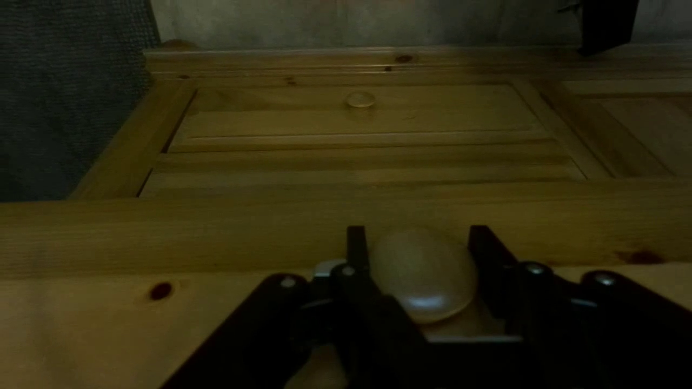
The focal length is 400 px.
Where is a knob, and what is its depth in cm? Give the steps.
Location: (360, 98)
Endpoints: (345, 99), (375, 99)
Size in the image = 375 − 345 = 30 px
Actual size ≈ 4.5 cm
Distance = focal length × actual size ÷ size in the image = 400 × 4.5 ÷ 30 = 60.0 cm
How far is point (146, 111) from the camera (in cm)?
58.3
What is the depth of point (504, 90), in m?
0.647
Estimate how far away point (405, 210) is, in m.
0.206
